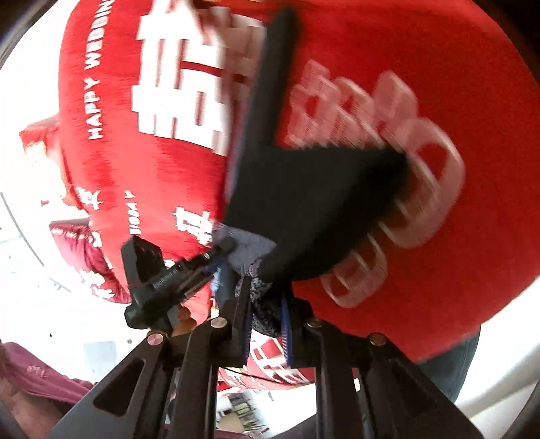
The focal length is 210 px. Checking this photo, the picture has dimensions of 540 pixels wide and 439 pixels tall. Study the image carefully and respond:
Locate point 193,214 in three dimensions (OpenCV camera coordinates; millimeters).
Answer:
(-217, -44, 597)

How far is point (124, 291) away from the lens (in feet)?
3.346

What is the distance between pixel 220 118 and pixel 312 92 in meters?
0.271

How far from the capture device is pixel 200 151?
1.462 ft

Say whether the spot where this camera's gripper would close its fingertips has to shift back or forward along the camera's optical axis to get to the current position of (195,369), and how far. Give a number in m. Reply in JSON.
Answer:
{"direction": "back", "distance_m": 0.078}

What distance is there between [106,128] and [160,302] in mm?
495

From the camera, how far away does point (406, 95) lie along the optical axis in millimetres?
96

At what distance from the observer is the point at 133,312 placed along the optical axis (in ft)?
0.528

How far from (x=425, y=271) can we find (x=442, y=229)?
0.111 ft

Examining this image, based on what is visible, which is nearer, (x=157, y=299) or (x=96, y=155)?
(x=157, y=299)

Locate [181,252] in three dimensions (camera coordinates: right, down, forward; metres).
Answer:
(-0.319, 0.085, 0.734)

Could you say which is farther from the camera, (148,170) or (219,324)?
(148,170)

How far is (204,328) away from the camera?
7.4cm

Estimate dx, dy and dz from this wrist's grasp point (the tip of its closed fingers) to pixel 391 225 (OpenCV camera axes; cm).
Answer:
(9.2, -3.9, 0.6)

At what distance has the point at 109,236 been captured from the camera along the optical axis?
2.233 feet

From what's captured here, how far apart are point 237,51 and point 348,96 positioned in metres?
0.301

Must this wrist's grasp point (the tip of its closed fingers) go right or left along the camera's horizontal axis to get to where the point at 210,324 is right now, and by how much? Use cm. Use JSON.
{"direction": "left", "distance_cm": 2.4}

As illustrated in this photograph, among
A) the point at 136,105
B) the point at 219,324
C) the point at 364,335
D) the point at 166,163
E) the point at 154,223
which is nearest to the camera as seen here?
the point at 219,324

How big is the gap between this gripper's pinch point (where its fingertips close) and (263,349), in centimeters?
36.4

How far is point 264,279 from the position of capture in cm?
11.4

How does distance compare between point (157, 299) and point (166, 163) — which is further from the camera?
point (166, 163)

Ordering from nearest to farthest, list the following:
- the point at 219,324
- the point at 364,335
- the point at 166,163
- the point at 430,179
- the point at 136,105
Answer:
the point at 219,324
the point at 430,179
the point at 364,335
the point at 136,105
the point at 166,163

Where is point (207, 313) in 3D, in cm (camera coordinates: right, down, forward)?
(-34.2, 49.0, 111.8)

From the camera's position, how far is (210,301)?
100.1 centimetres

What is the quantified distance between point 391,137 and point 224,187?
17.85 inches

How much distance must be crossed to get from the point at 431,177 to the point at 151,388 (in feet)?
0.572

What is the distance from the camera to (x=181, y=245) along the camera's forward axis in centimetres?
72.1
